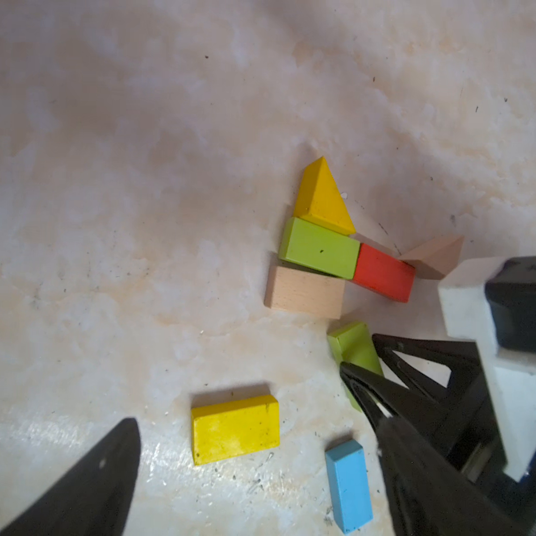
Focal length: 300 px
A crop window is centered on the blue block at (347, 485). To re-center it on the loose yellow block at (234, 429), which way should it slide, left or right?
left
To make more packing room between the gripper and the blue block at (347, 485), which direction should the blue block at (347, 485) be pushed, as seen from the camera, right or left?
right
